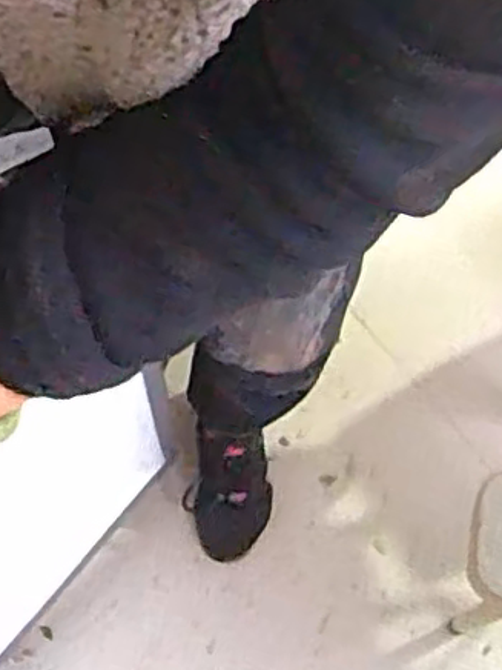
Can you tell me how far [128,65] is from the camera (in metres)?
0.270

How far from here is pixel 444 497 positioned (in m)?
1.131

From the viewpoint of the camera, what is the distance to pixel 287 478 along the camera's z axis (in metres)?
1.102

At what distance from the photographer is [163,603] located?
105.5cm

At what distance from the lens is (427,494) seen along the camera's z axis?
1.133 m

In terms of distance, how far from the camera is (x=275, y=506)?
1089 mm

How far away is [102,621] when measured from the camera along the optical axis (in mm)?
1044

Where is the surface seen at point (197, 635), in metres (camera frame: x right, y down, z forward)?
(-0.065, 0.360, 1.038)

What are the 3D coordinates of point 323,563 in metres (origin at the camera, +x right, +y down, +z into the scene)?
(0.087, 0.280, 1.073)

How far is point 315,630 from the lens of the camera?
1.046 meters

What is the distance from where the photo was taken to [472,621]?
3.360ft
